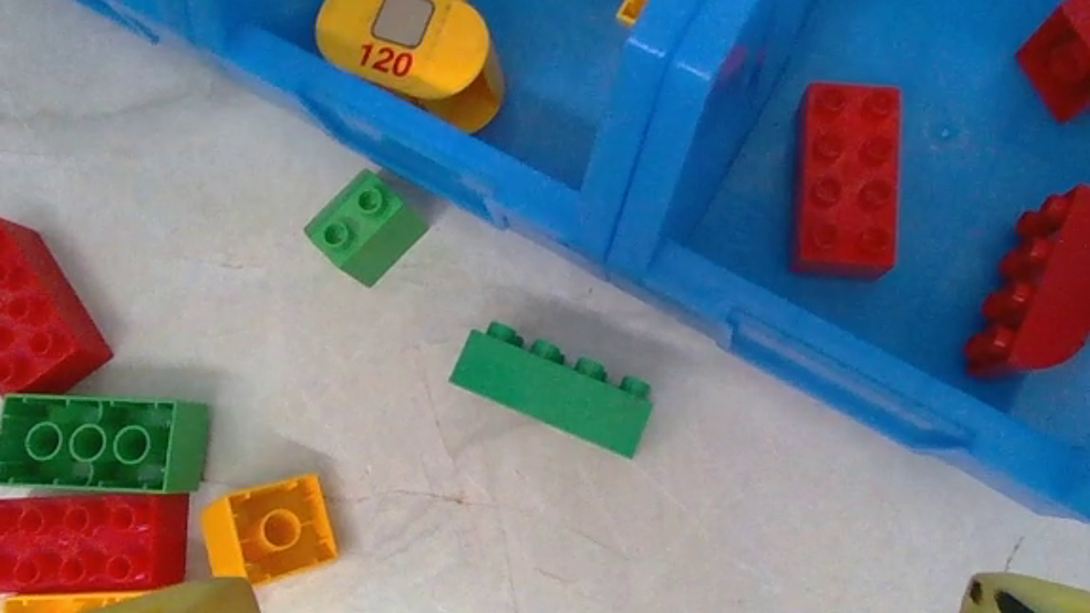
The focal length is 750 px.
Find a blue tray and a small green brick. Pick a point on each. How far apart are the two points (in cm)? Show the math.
Blue tray: at (636, 152), depth ≈ 17.6 cm
Small green brick: at (368, 227), depth ≈ 25.2 cm
Gap across the image ≈ 8.7 cm
Depth gap = 25.2 - 17.6 = 7.6 cm
Distance = sqrt(gap across the image^2 + depth gap^2) = sqrt(8.7^2 + 7.6^2) = 11.6 cm
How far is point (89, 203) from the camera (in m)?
0.292
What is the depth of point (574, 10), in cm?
28.8
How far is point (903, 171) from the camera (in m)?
0.269
